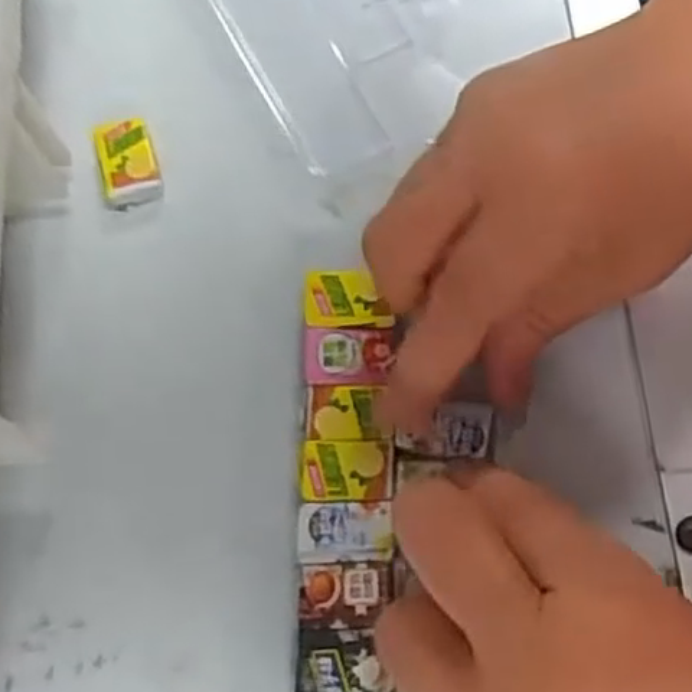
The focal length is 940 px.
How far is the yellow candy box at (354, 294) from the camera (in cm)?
27.0
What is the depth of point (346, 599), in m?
0.244
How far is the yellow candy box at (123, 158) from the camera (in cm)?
29.3
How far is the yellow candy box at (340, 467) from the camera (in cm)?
25.8
